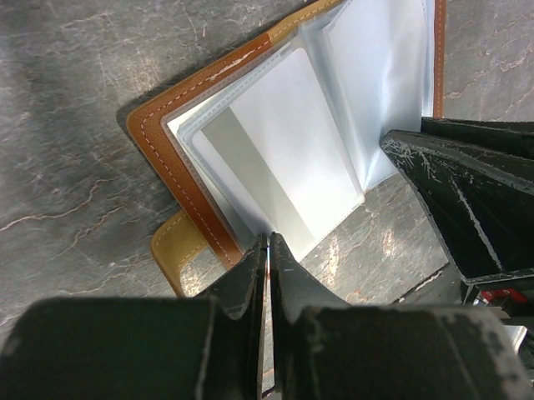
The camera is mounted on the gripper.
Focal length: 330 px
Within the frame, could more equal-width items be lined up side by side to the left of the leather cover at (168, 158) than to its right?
no
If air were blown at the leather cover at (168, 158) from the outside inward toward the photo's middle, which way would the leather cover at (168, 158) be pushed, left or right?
right
